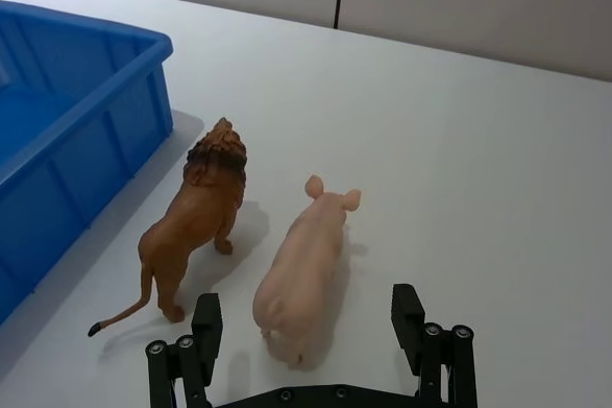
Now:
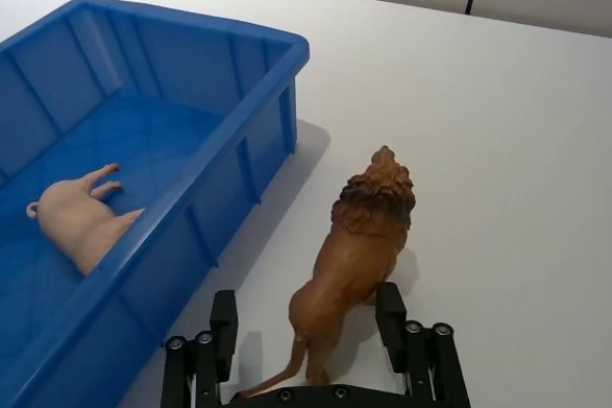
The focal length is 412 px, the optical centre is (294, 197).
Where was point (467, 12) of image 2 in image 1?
[335, 26]
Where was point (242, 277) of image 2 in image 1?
[112, 236]
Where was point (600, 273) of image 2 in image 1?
[407, 221]
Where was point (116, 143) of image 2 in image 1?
[1, 132]
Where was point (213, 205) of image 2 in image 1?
[80, 170]
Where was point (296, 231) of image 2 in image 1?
[165, 199]
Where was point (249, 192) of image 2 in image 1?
[122, 166]
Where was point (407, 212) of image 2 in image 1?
[240, 169]
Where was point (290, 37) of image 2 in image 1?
[156, 35]
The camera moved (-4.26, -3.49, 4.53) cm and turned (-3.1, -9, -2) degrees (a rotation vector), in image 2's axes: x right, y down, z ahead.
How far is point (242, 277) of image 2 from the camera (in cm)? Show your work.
Match in image 1: (112, 236)
Lens distortion: small
Corrected for the turn = (112, 236) rotated by (3.1, 9, 2) degrees = (185, 207)
Parallax in y = 207 - 277 = -70 px
Pixels from centre = 207 - 197 = 10 px
Depth = (focal length * move down - pixels from centre * move ahead) / parallax = (412 * (-3.49) - 10 * 4.53) / (-70) = (-1437.88 - 45.3) / (-70) = -1483.18 / (-70) = 21.2 cm
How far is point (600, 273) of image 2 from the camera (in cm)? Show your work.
Match in image 1: (407, 221)
Lens distortion: small
Corrected for the turn = (407, 221) rotated by (3.1, 9, 2) degrees = (479, 205)
Parallax in x = 479 - 600 = -121 px
Pixels from centre = 479 - 294 = 185 px
Depth = (focal length * move right - pixels from centre * move ahead) / parallax = (412 * (-4.26) - 185 * 4.53) / (-121) = (-1755.12 - 838.05) / (-121) = -2593.17 / (-121) = 21.4 cm
